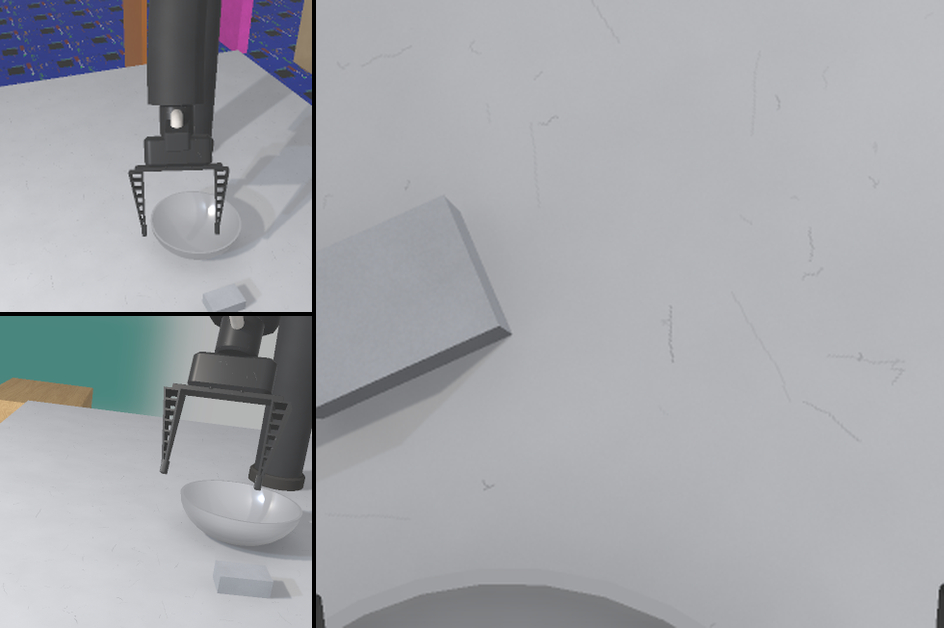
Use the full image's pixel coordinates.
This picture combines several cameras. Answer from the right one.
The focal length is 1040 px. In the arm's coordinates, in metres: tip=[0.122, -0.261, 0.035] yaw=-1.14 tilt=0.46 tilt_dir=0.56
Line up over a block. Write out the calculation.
Block: at (378, 309)
Going straight down, the gripper lands at: (650, 561)
Offset right in the image ≈ -0.060 m
Offset up in the image ≈ 0.058 m
Image right, in the arm's axes = (cos(yaw), sin(yaw)) = (cos(-1.14), sin(-1.14)) = (0.418, -0.909)
Image up, in the arm's axes = (-sin(yaw), cos(yaw)) = (0.909, 0.418)
Move = offset right × image right + offset up × image up = -0.060 × (0.418, -0.909) + 0.058 × (0.909, 0.418) = (0.028, 0.079) m
New position = tip + move = (0.122, -0.261) + (0.028, 0.079) = (0.150, -0.182) m
Distance to move = √(0.028² + 0.079²) = 0.084 m
Lined up already (within 0.02 m)? 0.084 ≥ 0.02, so no
